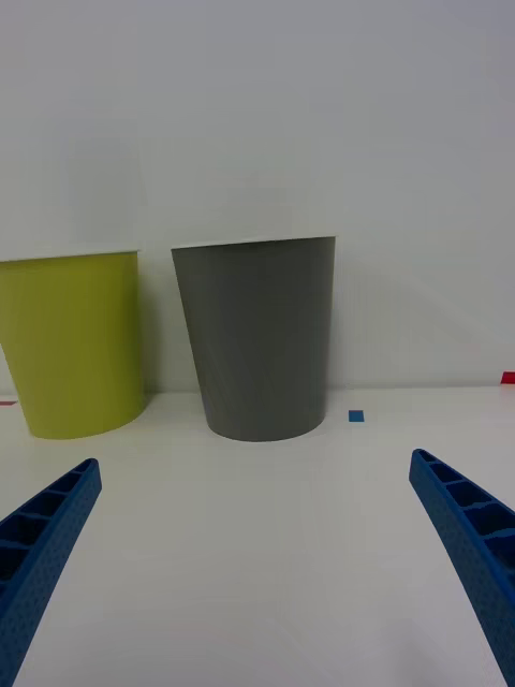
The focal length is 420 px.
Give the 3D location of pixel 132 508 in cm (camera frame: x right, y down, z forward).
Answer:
(-11.2, 14.8, 37.9)

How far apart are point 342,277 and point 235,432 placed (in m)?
0.277

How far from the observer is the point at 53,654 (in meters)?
0.243

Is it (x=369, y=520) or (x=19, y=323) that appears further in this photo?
(x=19, y=323)

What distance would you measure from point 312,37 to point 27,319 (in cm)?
49.7

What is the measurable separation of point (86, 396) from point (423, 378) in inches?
19.00

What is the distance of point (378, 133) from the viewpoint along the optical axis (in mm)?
554

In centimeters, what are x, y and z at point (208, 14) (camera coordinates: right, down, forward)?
(-6.1, -42.7, 53.8)

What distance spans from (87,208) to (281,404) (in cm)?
42.2

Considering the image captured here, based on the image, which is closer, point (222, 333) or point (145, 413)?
point (222, 333)

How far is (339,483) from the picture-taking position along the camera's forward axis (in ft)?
1.300

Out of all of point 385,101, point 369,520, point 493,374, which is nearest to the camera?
point 369,520

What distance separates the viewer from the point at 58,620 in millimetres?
264

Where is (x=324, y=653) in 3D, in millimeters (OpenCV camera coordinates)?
(38, 172, 232)

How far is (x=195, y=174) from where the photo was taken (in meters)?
0.599

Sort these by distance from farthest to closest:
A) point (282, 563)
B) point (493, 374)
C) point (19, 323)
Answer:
point (493, 374)
point (19, 323)
point (282, 563)

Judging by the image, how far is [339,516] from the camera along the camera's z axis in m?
0.348

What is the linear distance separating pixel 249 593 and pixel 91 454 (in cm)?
28.5

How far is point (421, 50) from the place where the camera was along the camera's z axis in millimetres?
521

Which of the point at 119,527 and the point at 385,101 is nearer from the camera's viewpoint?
the point at 119,527

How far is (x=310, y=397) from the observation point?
1.639 ft

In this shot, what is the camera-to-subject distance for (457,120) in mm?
538

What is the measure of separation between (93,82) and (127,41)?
70 mm
